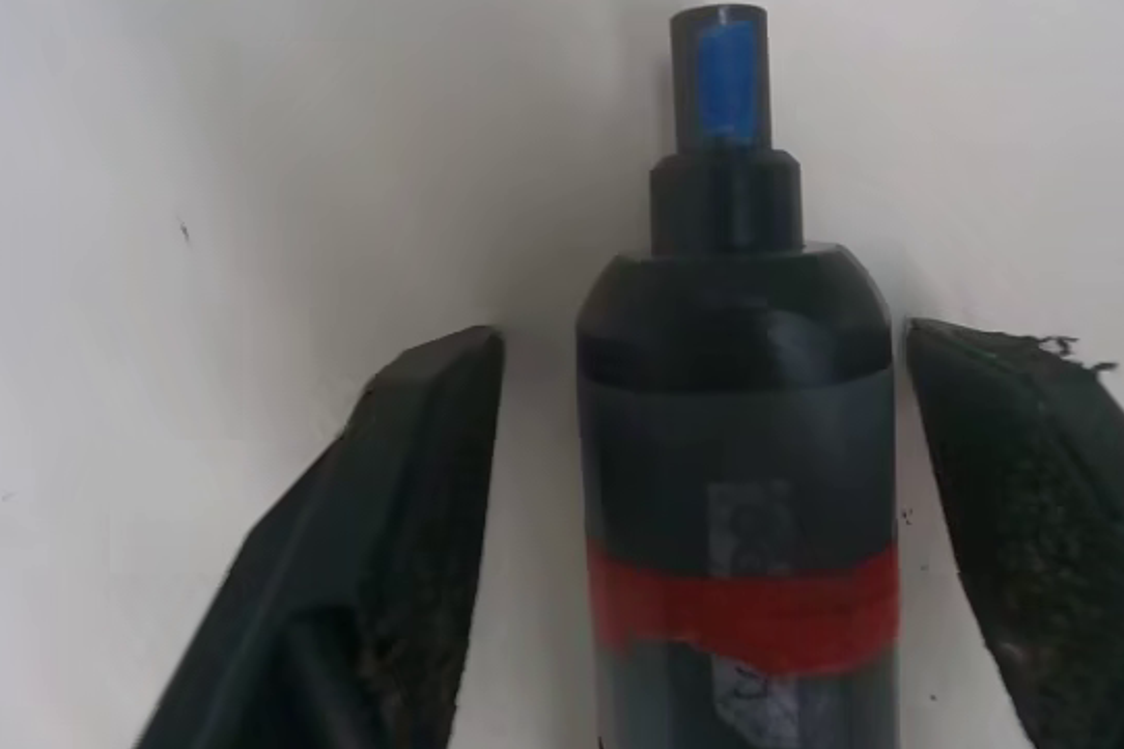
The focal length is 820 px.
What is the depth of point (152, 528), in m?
0.096
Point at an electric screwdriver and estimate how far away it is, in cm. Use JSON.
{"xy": [735, 463], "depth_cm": 7.8}
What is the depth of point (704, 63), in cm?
7.9
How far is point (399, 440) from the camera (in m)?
0.072
